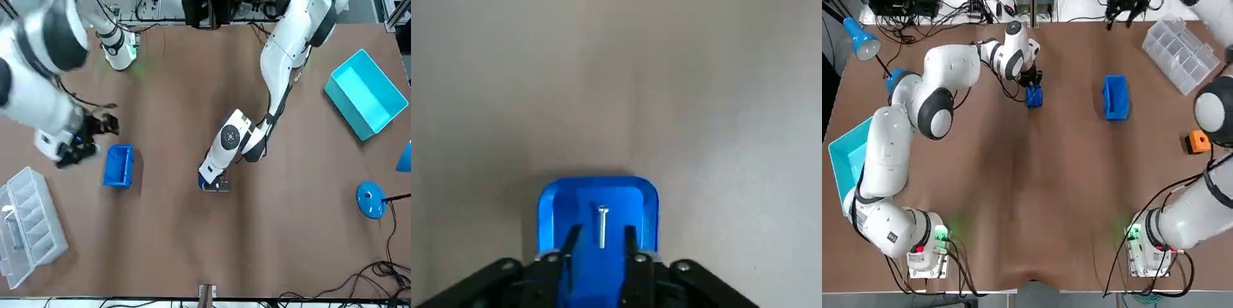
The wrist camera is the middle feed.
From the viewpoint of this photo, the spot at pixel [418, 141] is 15.7 centimetres away.
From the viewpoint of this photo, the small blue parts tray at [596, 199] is 17.6 centimetres away.
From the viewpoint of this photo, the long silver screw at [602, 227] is 17.6 centimetres away.
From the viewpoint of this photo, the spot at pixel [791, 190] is 22.2 centimetres away.
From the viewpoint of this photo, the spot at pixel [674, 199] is 19.9 centimetres away.
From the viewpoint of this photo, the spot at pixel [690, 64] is 18.8 centimetres away.
